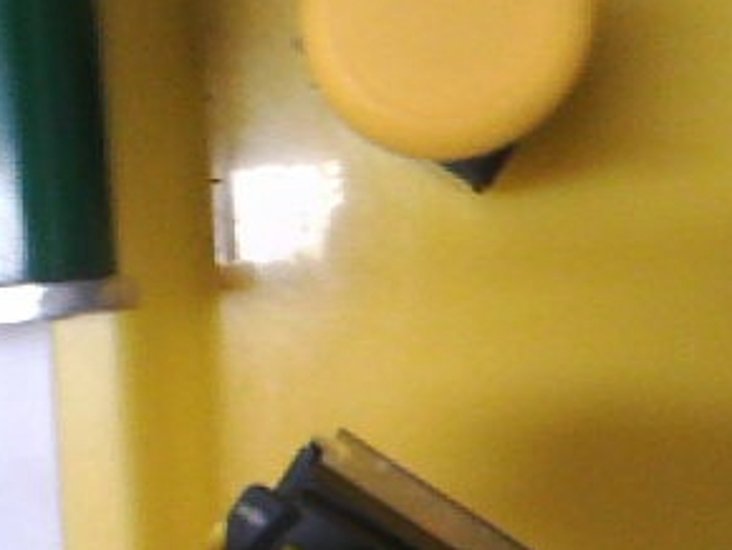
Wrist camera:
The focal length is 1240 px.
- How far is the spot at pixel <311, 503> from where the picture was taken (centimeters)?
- 10.9cm
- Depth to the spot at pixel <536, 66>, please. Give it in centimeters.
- 16.5cm
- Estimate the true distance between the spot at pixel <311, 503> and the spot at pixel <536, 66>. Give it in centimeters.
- 7.8cm
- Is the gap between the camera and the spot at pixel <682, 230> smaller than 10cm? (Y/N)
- N
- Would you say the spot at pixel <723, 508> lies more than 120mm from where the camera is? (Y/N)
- Y
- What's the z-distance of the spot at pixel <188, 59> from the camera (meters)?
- 0.236m
